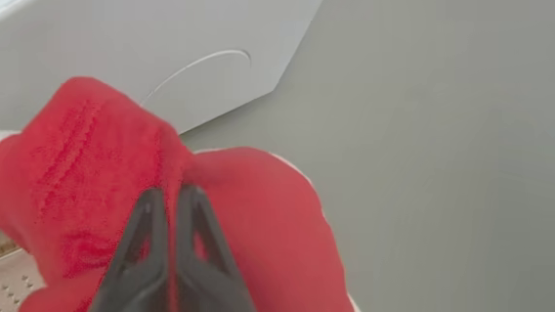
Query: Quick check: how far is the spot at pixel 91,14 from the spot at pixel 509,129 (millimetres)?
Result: Approximately 478 mm.
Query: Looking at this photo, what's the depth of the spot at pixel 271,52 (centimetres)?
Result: Approximately 39.4 cm.
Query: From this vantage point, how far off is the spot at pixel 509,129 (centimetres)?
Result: Approximately 56.8 cm.
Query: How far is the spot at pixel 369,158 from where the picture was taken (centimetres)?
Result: Approximately 50.6 cm.
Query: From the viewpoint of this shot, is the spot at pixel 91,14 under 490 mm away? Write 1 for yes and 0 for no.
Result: 1
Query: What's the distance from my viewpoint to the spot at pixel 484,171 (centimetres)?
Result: Approximately 53.6 cm.
